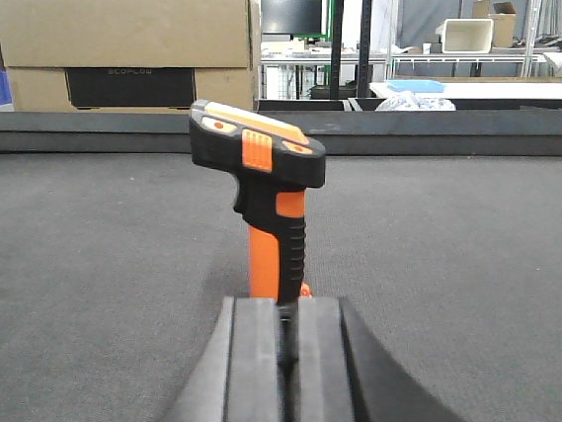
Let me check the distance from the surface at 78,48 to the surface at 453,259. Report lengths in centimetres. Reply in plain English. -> My estimate is 78.3 centimeters.
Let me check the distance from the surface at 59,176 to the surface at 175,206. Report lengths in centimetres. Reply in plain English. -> My estimate is 27.5 centimeters.
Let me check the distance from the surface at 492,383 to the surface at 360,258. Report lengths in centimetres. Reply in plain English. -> My estimate is 21.0 centimeters.
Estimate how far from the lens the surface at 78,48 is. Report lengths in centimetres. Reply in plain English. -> I'd estimate 93.3 centimeters.
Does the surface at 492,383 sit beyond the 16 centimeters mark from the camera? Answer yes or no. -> yes
